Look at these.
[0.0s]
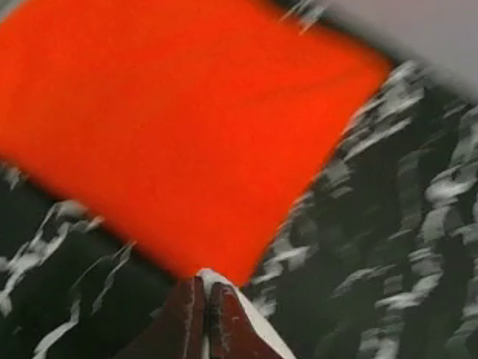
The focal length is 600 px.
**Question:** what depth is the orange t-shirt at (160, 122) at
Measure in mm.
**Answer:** about 387 mm

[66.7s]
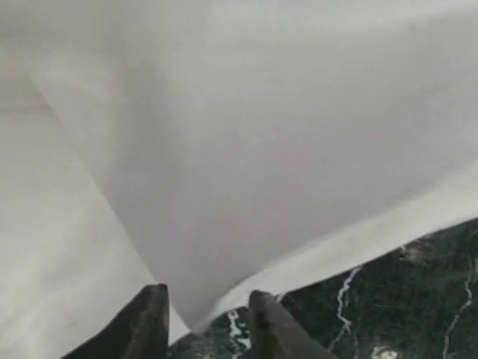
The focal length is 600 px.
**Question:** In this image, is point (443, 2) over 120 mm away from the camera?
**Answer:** yes

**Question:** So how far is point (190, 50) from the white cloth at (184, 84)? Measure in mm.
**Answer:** about 10 mm

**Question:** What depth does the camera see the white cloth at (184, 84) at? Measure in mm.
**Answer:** about 178 mm

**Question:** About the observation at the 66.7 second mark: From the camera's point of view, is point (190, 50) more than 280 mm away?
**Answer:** no

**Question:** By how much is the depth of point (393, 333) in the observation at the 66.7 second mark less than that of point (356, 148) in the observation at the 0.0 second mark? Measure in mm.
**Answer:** 198 mm

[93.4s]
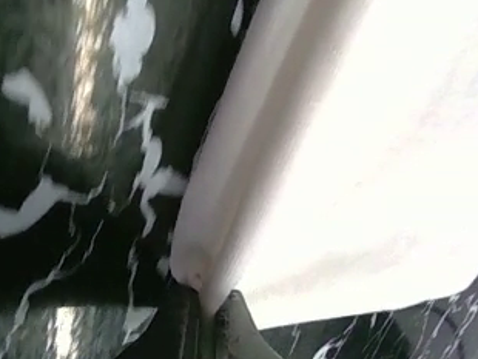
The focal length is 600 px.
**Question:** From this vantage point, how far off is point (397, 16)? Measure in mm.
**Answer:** about 132 mm

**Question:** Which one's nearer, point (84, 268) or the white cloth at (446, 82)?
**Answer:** point (84, 268)

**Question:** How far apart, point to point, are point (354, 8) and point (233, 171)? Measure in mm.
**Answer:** about 39 mm

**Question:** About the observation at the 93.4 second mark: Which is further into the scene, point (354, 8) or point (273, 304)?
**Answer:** point (273, 304)

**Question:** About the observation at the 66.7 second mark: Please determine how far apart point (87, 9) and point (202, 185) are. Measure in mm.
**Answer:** about 61 mm

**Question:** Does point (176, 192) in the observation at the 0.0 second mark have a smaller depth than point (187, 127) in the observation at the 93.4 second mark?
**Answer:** no

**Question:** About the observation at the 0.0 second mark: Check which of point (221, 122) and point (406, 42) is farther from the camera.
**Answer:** point (406, 42)

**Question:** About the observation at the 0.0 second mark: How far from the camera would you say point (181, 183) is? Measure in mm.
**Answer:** about 373 mm

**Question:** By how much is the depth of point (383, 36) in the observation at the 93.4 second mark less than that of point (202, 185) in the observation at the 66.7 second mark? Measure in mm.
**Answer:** 55 mm

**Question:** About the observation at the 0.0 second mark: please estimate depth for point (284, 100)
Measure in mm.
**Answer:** about 413 mm

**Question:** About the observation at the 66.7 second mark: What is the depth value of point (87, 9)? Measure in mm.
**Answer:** about 167 mm

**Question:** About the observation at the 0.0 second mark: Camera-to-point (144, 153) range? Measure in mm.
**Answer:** about 376 mm

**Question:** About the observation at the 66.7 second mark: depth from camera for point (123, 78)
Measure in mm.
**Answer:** about 175 mm

